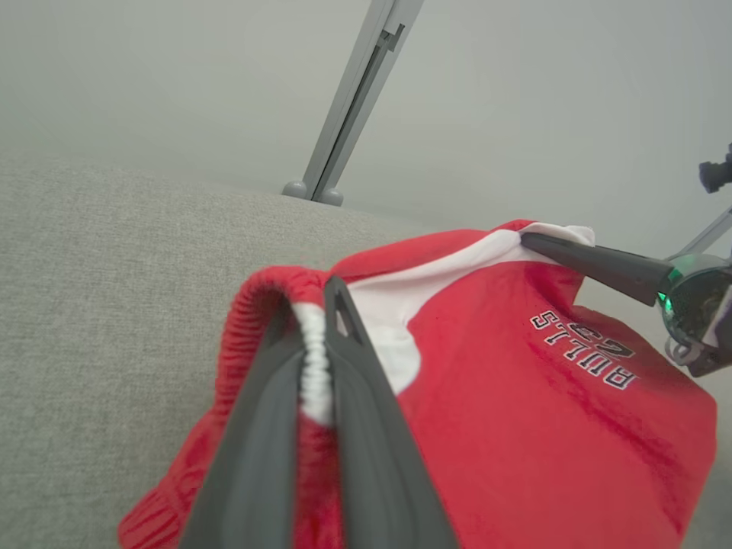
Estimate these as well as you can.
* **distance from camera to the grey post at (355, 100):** 21.6 in
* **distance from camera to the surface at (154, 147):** 19.6 in
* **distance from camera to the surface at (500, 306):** 9.8 in
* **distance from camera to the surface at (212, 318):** 7.0 in
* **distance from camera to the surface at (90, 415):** 4.8 in
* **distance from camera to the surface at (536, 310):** 10.2 in
